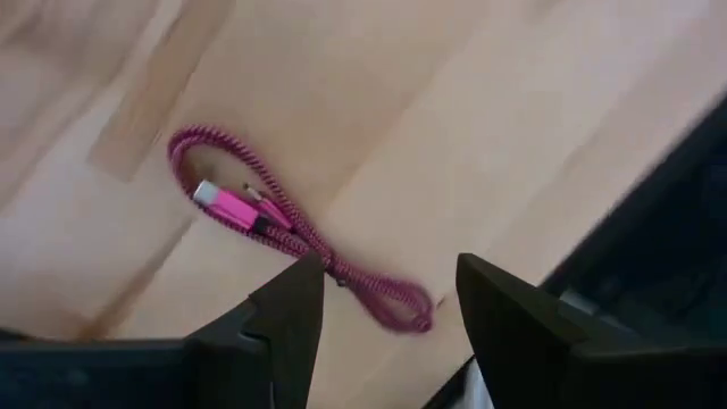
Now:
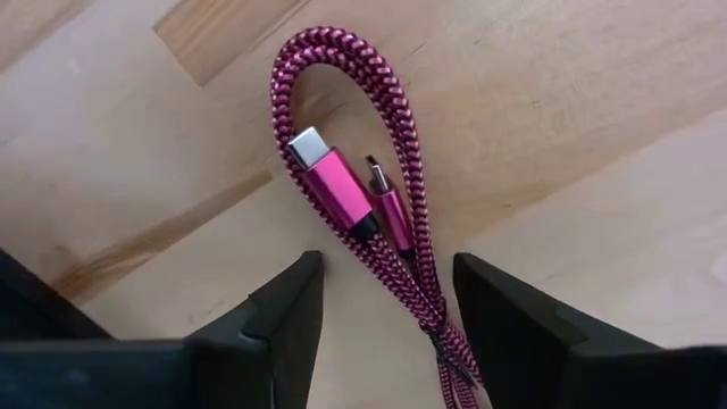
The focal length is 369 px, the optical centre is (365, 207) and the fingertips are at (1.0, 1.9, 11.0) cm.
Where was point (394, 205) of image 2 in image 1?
[270, 206]
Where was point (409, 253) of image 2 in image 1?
[293, 229]
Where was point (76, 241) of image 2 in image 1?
[82, 308]
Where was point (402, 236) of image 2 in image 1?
[284, 221]
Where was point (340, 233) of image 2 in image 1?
[247, 234]
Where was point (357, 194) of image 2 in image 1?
[246, 208]
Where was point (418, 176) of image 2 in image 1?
[274, 184]
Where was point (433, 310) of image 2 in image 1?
[320, 254]
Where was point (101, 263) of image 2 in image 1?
[104, 315]
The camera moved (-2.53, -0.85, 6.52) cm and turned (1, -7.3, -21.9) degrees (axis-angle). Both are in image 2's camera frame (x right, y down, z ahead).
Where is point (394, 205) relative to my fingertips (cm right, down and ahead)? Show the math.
Match in image 1: (270, 206)
Lens distortion: small
With the camera's turn undone = (270, 206) rotated by (-1, 7.3, 21.9) degrees = (324, 186)
Shift in x = 324 - 394 = -70 px
Pixels from centre = 324 - 365 = -41 px
Depth = (focal length * move right - pixels from centre * move ahead) / shift = (369 * (-2.53) - (-41) * 6.52) / (-70) = (-933.57 - (-267.32)) / (-70) = -666.25 / (-70) = 9.5 cm
Right of the camera = (x - centre x) * depth / focal length = (394 - 365) * 9.5 / 369 = 0.7 cm
Down from the camera = (y - centre y) * depth / focal length = (205 - 207) * 9.5 / 369 = -0.1 cm
Offset = (right, down, depth) - fingertips = (0.7, -0.1, 9.5) - (1.0, 1.9, 11.0) = (-0.3, -2.0, -1.5) cm
Is that point where the fingertips would close? no
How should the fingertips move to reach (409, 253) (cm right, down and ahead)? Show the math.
Match in image 1: (293, 229)
Lens distortion: small
With the camera's turn undone = (293, 229) rotated by (-1, 7.3, 21.9) degrees = (336, 216)
Shift in x = 336 - 409 = -73 px
Pixels from centre = 336 - 365 = -29 px
Depth = (focal length * move right - pixels from centre * move ahead) / shift = (369 * (-2.53) - (-29) * 6.52) / (-73) = (-933.57 - (-189.08)) / (-73) = -744.49 / (-73) = 10.2 cm
Right of the camera = (x - centre x) * depth / focal length = (409 - 365) * 10.2 / 369 = 1.2 cm
Down from the camera = (y - centre y) * depth / focal length = (253 - 207) * 10.2 / 369 = 1.3 cm
Offset = (right, down, depth) - fingertips = (1.2, 1.3, 10.2) - (1.0, 1.9, 11.0) = (0.2, -0.6, -0.8) cm
Is that point where the fingertips would close? yes
